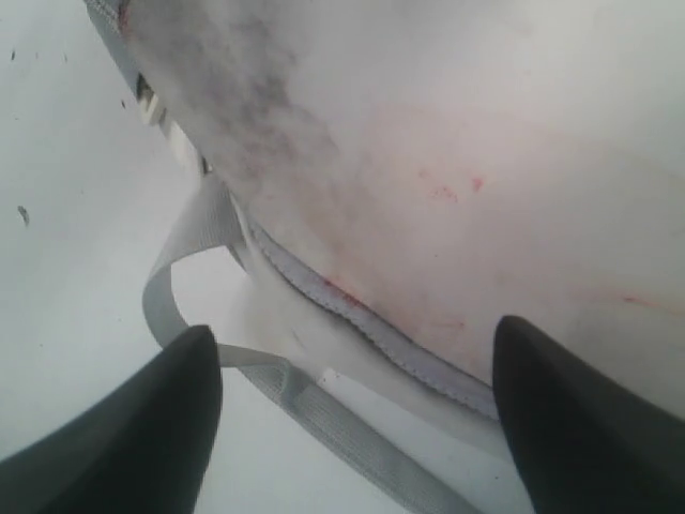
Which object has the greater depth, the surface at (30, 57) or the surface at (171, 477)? The surface at (30, 57)
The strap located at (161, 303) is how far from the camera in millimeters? 265 mm
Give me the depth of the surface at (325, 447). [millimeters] 248 mm
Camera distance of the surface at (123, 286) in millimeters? 274 mm
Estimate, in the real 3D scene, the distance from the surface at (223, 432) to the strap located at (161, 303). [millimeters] 70 mm
